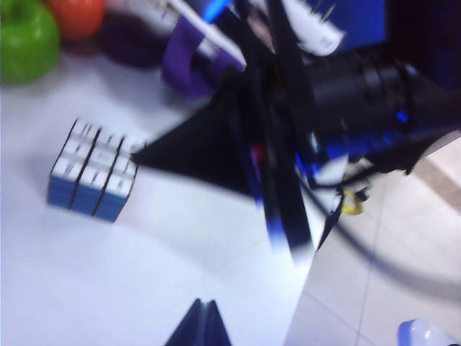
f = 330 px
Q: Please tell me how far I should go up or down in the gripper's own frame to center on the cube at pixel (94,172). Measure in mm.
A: It's 41mm down.
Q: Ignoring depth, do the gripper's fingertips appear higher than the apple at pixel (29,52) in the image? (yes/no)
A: No.
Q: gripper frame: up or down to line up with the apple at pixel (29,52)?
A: It's up in the gripper's frame.
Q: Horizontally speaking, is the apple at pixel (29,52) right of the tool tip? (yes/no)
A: No
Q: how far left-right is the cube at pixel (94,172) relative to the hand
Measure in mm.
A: It's 100mm to the left.
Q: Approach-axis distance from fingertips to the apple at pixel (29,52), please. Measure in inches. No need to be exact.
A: 9in ahead.
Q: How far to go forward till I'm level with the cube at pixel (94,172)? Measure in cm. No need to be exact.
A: About 15cm.
